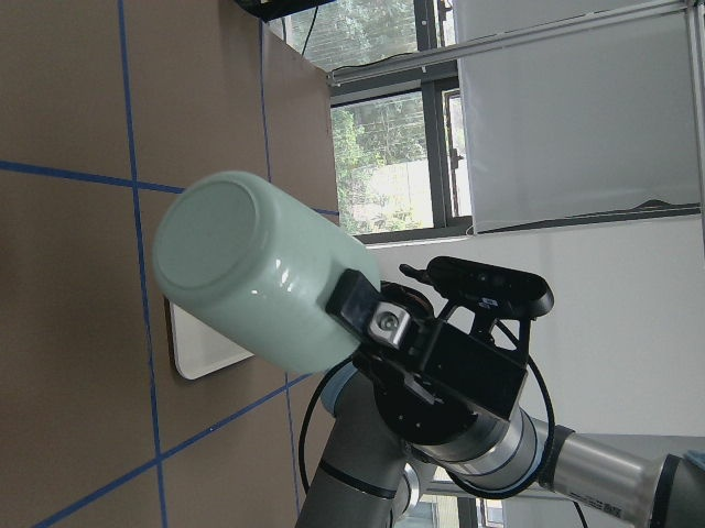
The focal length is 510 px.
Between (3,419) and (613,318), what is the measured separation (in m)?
2.281

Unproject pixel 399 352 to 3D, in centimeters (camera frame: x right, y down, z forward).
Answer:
(2.5, 4.5, 26.8)

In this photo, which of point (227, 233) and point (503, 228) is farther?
point (503, 228)

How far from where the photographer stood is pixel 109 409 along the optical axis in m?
0.662

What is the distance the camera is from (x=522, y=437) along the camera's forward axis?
0.384 meters

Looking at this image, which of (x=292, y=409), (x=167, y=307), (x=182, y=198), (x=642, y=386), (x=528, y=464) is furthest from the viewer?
(x=642, y=386)

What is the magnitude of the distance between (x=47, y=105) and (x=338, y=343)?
1.787ft

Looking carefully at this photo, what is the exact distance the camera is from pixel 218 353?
88.1 cm

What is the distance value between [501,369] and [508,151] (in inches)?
89.77

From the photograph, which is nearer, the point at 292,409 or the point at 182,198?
the point at 182,198

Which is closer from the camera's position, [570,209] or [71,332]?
[71,332]

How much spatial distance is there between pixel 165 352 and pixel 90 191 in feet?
0.843

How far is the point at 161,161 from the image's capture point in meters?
0.785

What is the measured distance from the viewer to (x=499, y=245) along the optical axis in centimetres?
240.6

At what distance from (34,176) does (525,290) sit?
1.817 ft

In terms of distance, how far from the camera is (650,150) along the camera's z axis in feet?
7.134

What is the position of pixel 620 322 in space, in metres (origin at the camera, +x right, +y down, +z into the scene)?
(1.172, 0.248, 2.233)

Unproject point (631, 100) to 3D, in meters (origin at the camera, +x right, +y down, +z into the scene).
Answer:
(1.199, -0.712, 2.190)

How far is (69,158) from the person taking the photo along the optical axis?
63.1 centimetres

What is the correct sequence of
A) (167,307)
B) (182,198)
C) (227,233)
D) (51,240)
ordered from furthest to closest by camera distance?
(167,307), (51,240), (182,198), (227,233)

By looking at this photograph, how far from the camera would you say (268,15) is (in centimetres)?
120.9

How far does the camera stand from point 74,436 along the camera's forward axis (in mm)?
609

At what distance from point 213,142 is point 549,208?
1.825m
